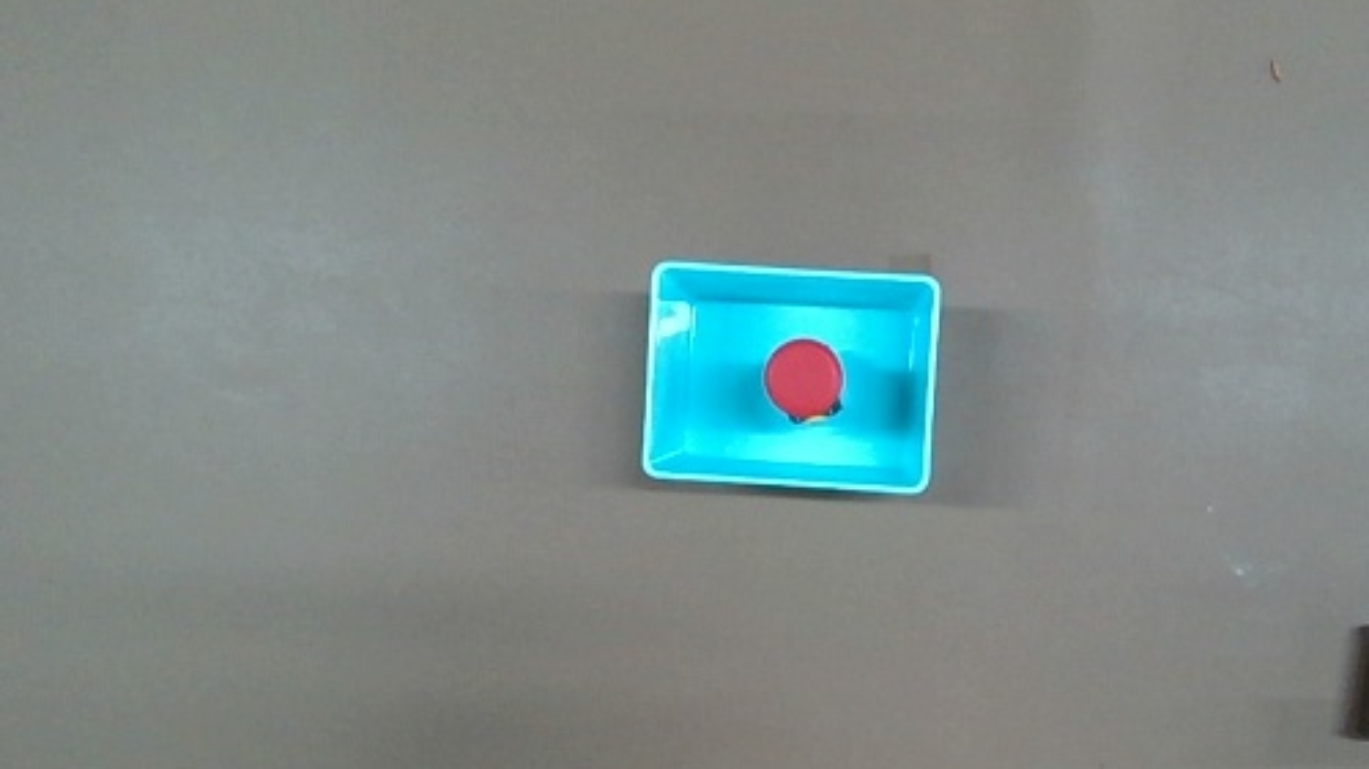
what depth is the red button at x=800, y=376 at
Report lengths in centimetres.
Approx. 53.2 centimeters
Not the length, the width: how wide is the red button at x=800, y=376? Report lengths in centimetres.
Approx. 3.9 centimeters
